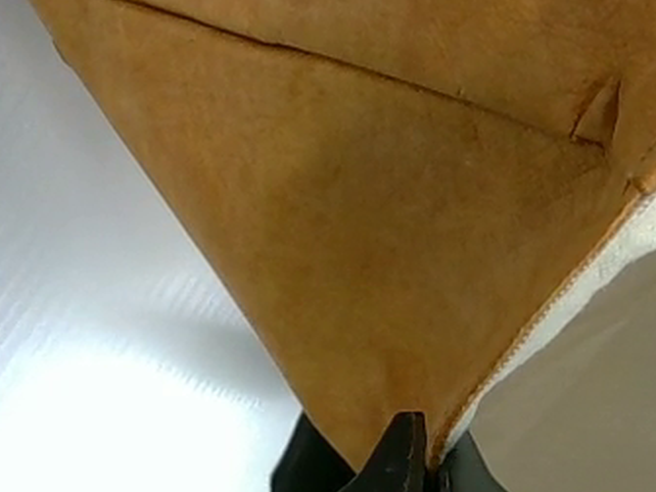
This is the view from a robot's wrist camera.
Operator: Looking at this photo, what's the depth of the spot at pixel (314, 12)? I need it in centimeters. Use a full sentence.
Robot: The distance from the camera to the spot at pixel (314, 12) is 16.8 cm.
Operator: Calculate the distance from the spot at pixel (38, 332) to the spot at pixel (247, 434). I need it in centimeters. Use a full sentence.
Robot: The straight-line distance between the spot at pixel (38, 332) and the spot at pixel (247, 434) is 10.5 cm.
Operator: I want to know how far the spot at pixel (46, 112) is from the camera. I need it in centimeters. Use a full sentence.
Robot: From the lens, the spot at pixel (46, 112) is about 30.7 cm away.
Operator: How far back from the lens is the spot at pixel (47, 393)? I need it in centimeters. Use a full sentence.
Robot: The spot at pixel (47, 393) lies at roughly 32.1 cm from the camera.
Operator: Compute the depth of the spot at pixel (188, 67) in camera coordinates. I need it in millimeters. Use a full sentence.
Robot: The spot at pixel (188, 67) sits 193 mm from the camera.
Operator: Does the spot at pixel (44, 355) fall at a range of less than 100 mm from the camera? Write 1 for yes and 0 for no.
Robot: 0
